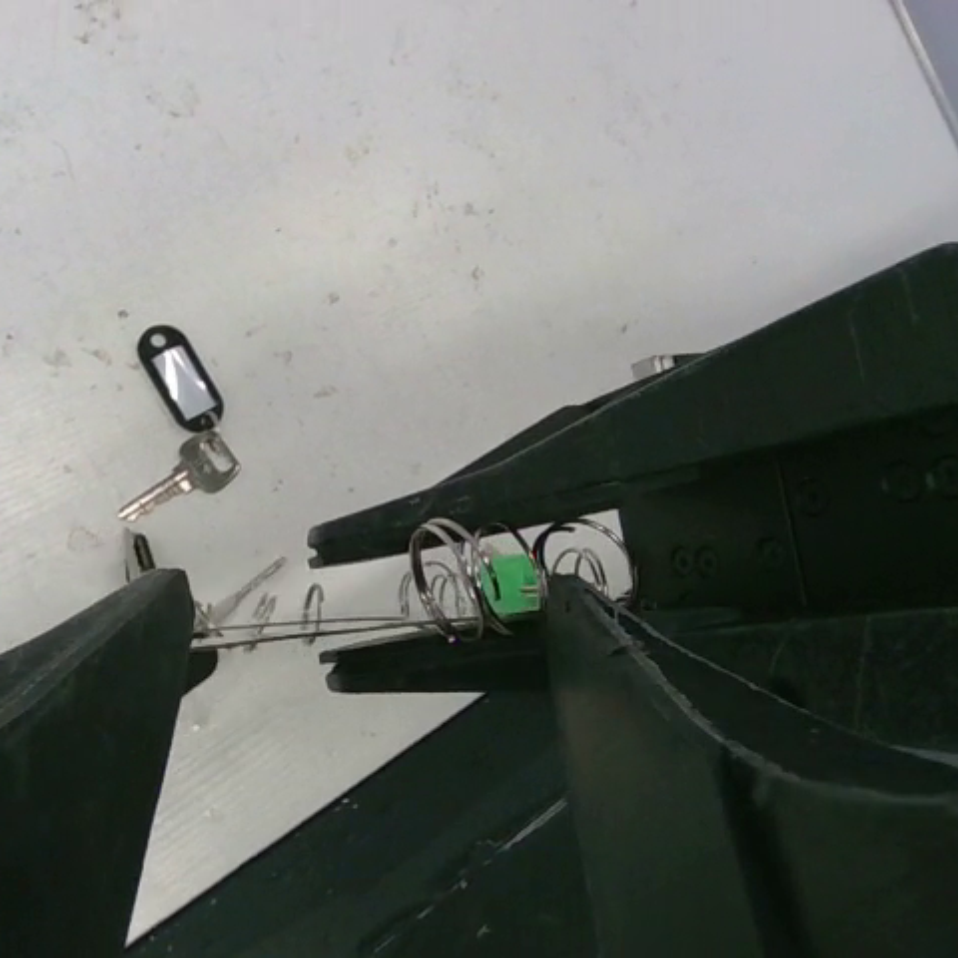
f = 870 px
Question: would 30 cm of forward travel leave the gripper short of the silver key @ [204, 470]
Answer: no

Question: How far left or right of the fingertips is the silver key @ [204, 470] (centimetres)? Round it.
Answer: left by 8 cm

